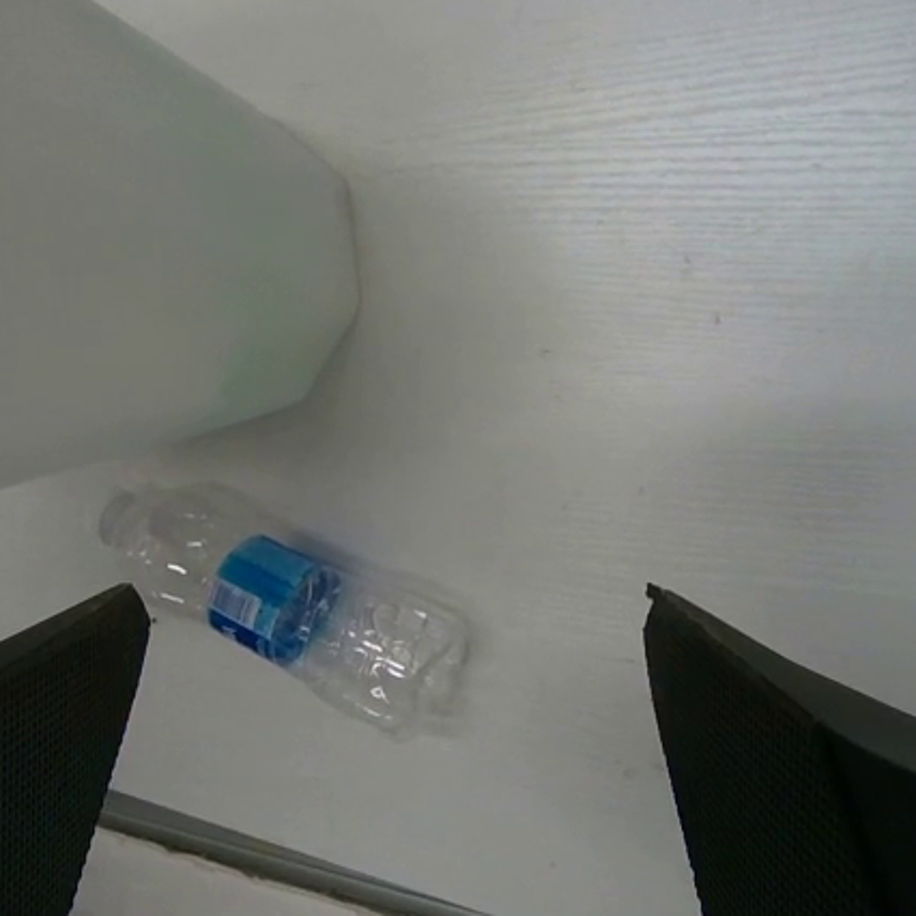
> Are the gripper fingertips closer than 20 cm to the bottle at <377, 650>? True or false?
False
